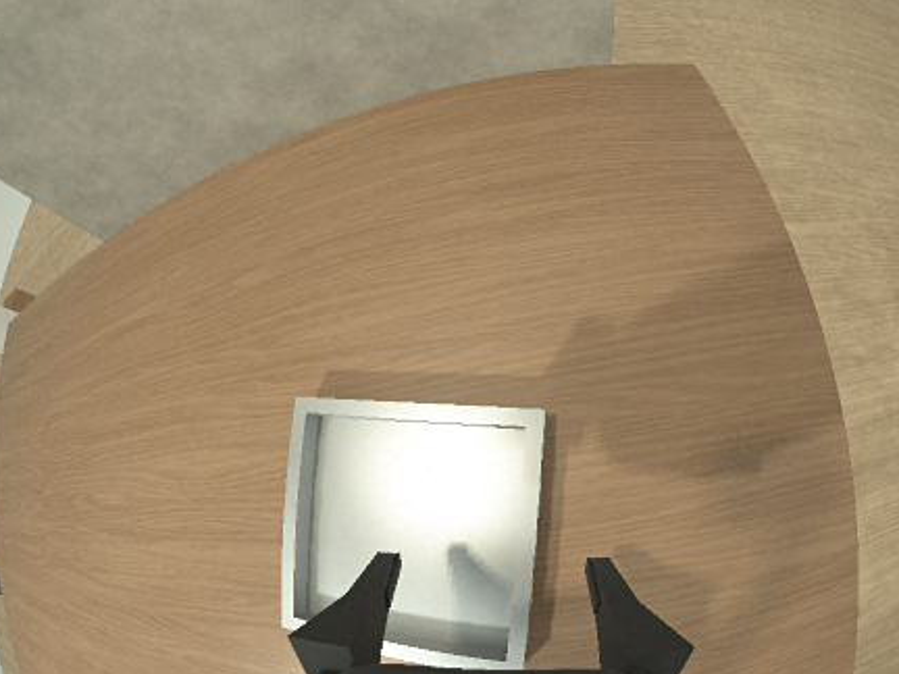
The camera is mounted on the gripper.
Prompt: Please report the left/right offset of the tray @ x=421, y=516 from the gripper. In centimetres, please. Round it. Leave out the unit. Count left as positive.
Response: 3

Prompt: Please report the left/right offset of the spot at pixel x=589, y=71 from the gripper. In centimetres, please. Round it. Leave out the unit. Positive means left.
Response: -6

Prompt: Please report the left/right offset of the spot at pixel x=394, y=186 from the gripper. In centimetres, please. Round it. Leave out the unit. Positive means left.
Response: 6

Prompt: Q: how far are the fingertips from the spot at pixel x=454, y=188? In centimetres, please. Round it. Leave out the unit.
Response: 20

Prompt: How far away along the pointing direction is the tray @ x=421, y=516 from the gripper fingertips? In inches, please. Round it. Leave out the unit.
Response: 2

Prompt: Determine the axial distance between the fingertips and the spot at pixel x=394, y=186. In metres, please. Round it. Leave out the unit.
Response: 0.15

